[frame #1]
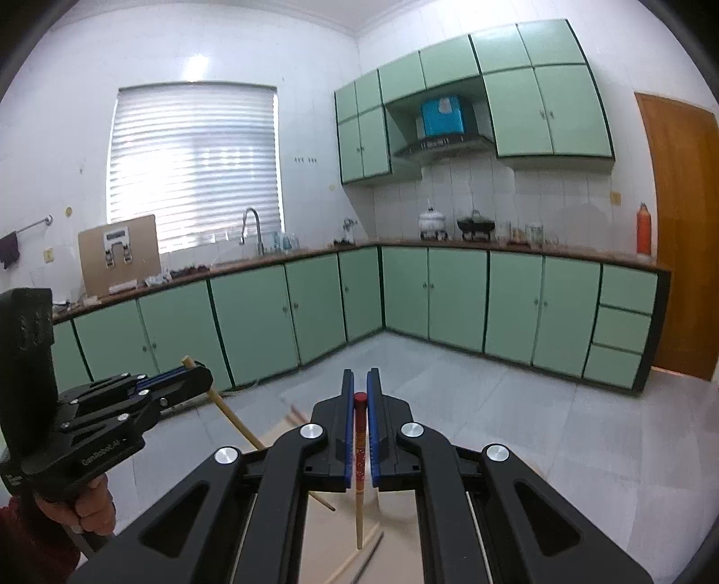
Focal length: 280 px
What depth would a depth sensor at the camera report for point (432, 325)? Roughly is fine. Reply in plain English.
Point (432, 325) has a depth from the camera of 7 ft.
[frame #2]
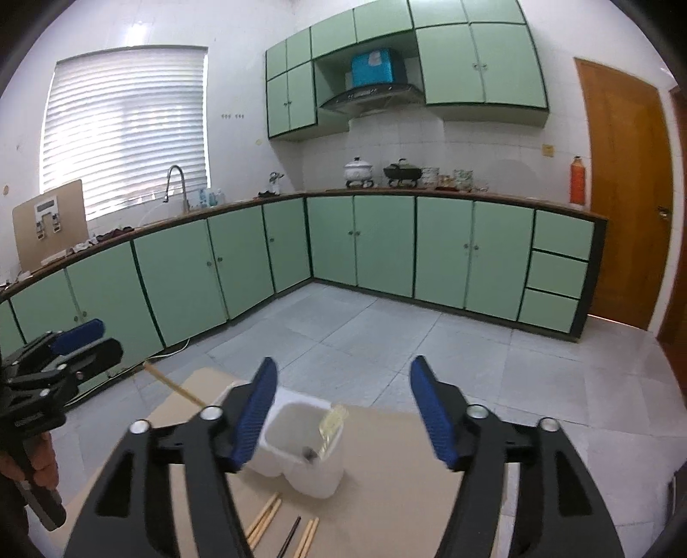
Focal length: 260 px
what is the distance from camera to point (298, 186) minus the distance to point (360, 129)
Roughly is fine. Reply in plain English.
Relative to the camera, point (298, 186) is deeper than point (360, 129) by 2 ft.
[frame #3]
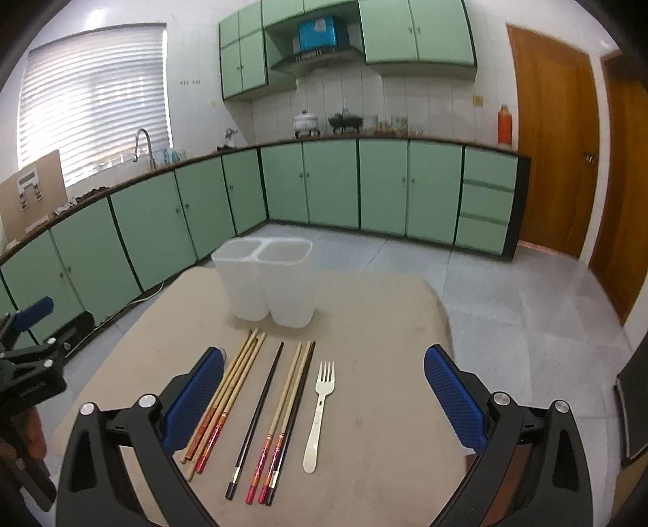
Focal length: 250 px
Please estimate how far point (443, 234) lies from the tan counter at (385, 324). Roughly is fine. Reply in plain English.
As the crow flies, point (443, 234) to the tan counter at (385, 324) is 5 ft.
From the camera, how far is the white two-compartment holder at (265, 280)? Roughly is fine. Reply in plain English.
Measured from the camera, the white two-compartment holder at (265, 280) is 1 ft away.
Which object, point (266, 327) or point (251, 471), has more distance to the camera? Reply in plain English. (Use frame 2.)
Between point (266, 327) and point (251, 471), the object deeper in the scene is point (266, 327).
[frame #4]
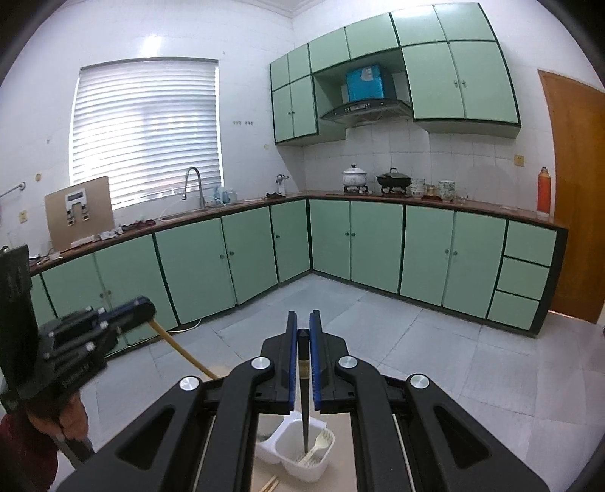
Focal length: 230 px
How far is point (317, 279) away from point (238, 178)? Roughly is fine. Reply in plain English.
The segment joining point (317, 279) and point (238, 178) has a length of 4 ft.
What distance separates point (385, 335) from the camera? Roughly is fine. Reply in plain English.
In this image, the depth of point (385, 335) is roughly 4 ft.
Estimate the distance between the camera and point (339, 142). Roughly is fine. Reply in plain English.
By my estimate, point (339, 142) is 7 ft from the camera.
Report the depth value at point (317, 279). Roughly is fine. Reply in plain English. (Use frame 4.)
By my estimate, point (317, 279) is 7 ft from the camera.
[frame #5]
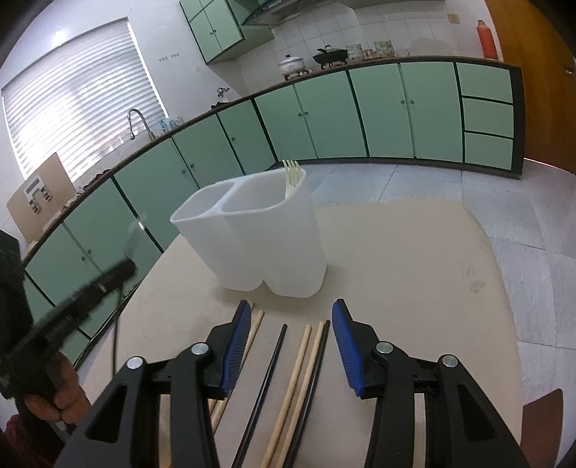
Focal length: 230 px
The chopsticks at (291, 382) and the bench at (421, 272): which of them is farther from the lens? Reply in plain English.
Out of the chopsticks at (291, 382) and the bench at (421, 272), the one further from the camera is the bench.
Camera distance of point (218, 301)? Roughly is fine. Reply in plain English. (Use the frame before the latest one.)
The distance between the camera and point (218, 301) comes out to 5 ft.
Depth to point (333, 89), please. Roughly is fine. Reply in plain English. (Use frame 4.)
The photo places point (333, 89) at a depth of 6 ft.
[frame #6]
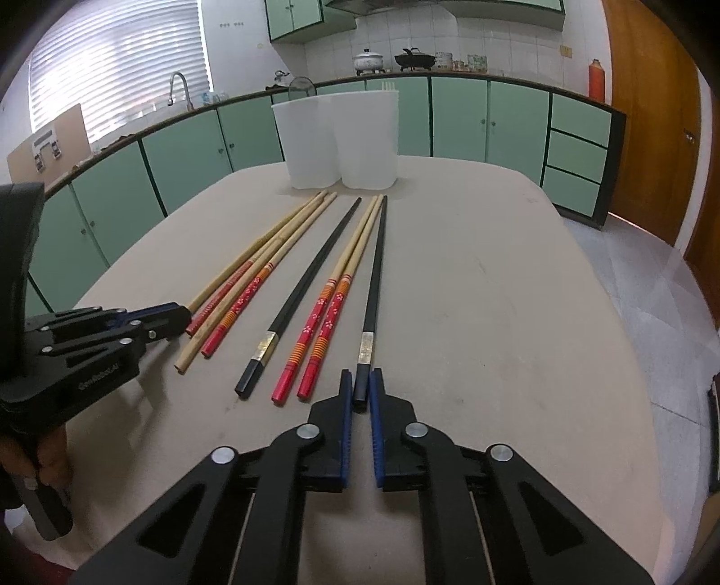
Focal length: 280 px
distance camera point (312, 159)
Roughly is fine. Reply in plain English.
Point (312, 159) appears at a camera distance of 1 ft.
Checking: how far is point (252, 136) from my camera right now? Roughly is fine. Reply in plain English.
Point (252, 136) lies at roughly 5 ft from the camera.
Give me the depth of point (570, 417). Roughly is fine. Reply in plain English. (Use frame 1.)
Point (570, 417) lies at roughly 3 ft from the camera.
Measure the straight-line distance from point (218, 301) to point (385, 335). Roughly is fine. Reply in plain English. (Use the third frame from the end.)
The direct distance between point (218, 301) and point (385, 335) works out to 4 ft.
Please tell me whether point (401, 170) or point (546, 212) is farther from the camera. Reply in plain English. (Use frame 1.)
In terms of distance to the camera, between point (401, 170) and point (546, 212) the larger belongs to point (401, 170).
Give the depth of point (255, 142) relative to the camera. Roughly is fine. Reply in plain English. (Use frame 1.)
Relative to the camera, point (255, 142) sits at a depth of 6 ft.
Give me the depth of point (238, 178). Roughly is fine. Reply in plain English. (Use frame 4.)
By my estimate, point (238, 178) is 7 ft from the camera.
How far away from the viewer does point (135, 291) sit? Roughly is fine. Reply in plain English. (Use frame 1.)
The camera is separated from point (135, 291) by 4 ft.
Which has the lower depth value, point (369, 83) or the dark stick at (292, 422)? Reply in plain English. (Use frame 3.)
Comparing how far point (369, 83) and the dark stick at (292, 422) are from the camera, the nearer is the dark stick at (292, 422).
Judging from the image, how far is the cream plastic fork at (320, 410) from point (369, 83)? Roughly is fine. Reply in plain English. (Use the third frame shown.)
In the real scene, the cream plastic fork at (320, 410) and point (369, 83) are separated by 8 ft, point to point.
